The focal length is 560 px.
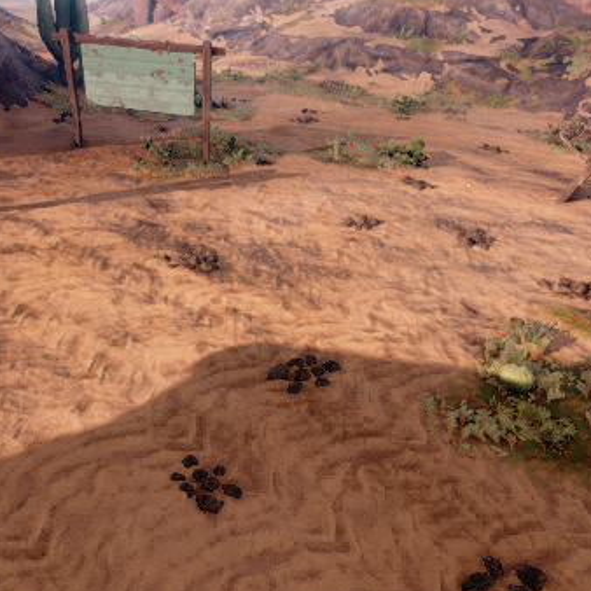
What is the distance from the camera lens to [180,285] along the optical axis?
6.88 metres

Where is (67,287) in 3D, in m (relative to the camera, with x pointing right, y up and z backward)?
(-2.75, 0.07, -6.62)

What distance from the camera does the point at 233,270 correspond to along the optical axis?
7.54 metres

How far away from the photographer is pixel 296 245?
8604 mm

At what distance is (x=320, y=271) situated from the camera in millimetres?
7780

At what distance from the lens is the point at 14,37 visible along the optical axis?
2869cm

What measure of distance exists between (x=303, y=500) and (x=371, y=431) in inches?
41.9

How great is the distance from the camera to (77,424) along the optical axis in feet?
14.5

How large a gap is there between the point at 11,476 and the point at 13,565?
2.70ft

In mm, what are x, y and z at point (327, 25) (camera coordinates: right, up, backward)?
(1509, 13419, -30289)

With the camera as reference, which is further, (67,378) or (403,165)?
(403,165)

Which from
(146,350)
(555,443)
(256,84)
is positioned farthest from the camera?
(256,84)

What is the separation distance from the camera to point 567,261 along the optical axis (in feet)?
29.3

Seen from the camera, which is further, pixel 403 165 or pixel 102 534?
pixel 403 165

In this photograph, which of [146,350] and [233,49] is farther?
[233,49]

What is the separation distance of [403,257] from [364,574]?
5.67 m

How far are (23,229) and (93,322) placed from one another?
309 centimetres

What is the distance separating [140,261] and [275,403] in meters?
3.41

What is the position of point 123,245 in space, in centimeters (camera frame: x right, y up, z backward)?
(-244, 66, -788)

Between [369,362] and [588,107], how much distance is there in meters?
17.4

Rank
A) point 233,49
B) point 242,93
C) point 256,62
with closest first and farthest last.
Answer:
point 242,93 → point 256,62 → point 233,49

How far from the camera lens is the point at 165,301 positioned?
647 cm

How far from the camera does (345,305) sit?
22.9 ft
